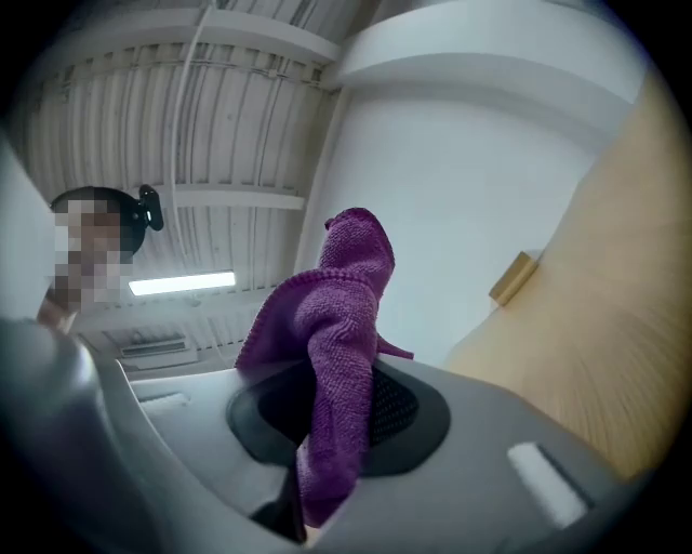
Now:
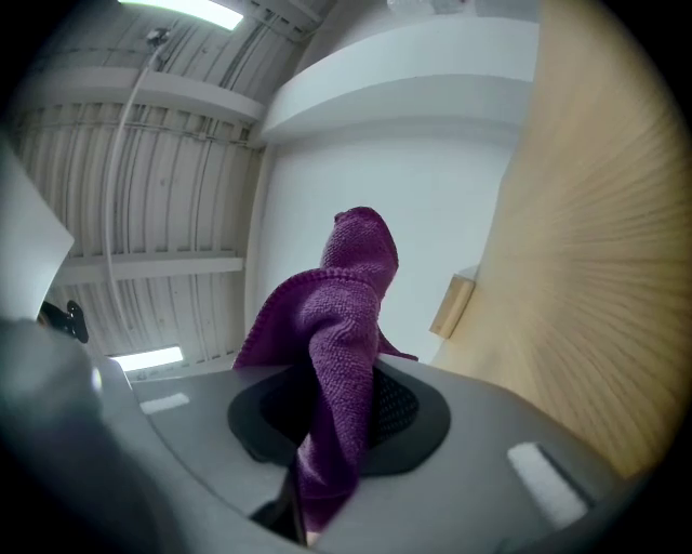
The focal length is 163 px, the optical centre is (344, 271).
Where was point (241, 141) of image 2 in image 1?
[313, 81]
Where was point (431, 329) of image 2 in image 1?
[491, 294]
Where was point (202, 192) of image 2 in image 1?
[270, 128]
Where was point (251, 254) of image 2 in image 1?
[314, 195]
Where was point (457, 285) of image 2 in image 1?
[524, 259]
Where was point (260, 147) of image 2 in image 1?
[333, 89]
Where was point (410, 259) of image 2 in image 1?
[484, 226]
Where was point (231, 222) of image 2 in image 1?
[296, 161]
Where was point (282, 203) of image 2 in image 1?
[356, 148]
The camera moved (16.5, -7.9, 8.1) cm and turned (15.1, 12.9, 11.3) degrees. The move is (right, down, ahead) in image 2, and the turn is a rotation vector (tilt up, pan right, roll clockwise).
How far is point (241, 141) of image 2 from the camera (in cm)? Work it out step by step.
Match in image 1: (313, 81)
Lens distortion: too large to triangulate
Estimated depth ≈ 126.3 cm
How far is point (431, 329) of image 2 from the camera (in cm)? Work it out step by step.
Match in image 1: (491, 294)
Lens distortion: too large to triangulate
Estimated depth ≈ 55.4 cm
